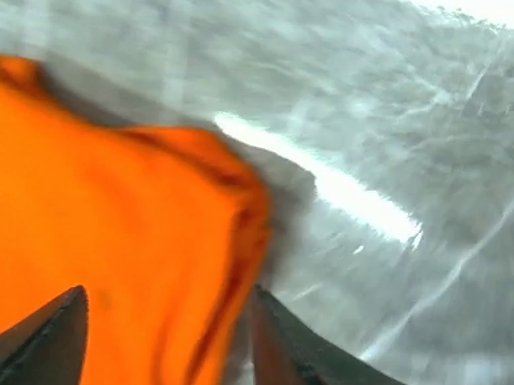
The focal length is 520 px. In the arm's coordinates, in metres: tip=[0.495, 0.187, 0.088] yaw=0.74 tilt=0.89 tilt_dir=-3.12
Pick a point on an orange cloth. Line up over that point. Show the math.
Orange cloth: at (150, 217)
Where the gripper would land: (308, 235)
Error right in the image ≈ -0.055 m
Error up in the image ≈ 0.002 m
Image right, in the arm's axes = (cos(yaw), sin(yaw)) = (cos(0.74), sin(0.74)) = (0.738, 0.674)
Image up, in the arm's axes = (-sin(yaw), cos(yaw)) = (-0.674, 0.738)
Move = error right × image right + error up × image up = -0.055 × (0.738, 0.674) + 0.002 × (-0.674, 0.738) = (-0.042, -0.036) m
Target = tip + move = (0.495, 0.187) + (-0.042, -0.036) = (0.453, 0.151) m
Distance to move = √((-0.042)² + (-0.036)²) = 0.055 m
Already lined up (within 0.02 m)? 0.055 ≥ 0.02, so no
